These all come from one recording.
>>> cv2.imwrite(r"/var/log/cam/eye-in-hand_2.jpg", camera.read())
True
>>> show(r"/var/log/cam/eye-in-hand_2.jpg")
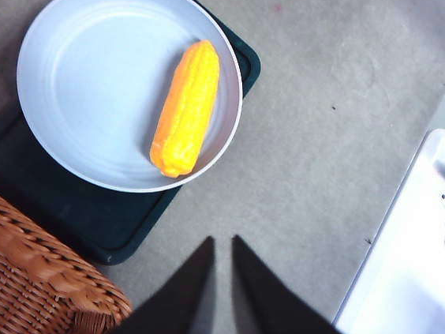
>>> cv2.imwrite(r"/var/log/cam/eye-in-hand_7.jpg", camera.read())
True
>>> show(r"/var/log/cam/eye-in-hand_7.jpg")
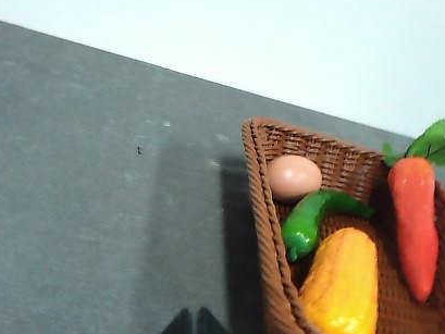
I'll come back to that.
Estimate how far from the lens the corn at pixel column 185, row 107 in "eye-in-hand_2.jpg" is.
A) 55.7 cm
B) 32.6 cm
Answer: B
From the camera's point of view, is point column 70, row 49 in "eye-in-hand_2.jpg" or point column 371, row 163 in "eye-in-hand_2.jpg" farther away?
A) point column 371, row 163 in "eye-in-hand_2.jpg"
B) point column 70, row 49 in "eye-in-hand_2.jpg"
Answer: A
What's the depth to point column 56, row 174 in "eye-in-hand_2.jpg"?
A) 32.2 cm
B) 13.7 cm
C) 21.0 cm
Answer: A
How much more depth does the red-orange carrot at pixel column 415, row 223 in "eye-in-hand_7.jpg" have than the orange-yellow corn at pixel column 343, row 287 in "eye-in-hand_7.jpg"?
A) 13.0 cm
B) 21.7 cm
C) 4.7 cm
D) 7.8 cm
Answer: A
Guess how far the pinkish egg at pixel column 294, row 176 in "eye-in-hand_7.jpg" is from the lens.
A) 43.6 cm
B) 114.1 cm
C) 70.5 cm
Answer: A
